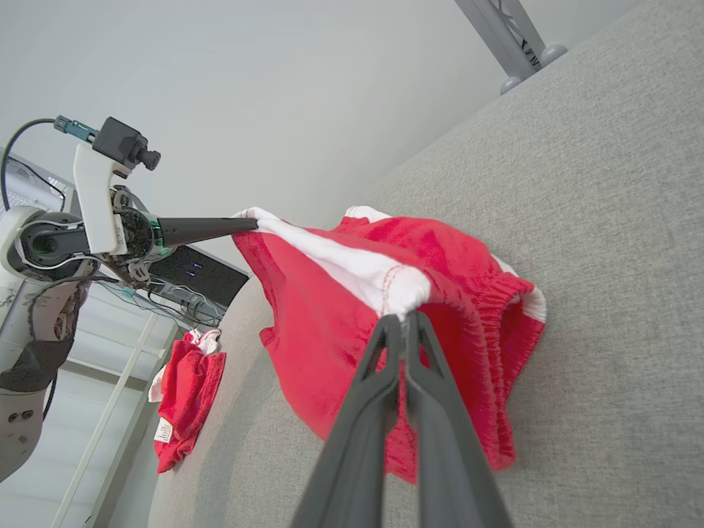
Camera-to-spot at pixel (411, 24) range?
Around 20.7 inches.
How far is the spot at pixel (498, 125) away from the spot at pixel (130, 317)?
Straight line: 93.1 inches.
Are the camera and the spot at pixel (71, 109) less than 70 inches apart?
yes
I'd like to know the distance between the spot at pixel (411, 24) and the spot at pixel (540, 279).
approx 19.7 inches
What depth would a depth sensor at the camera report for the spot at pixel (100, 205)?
I'd estimate 11.7 inches.
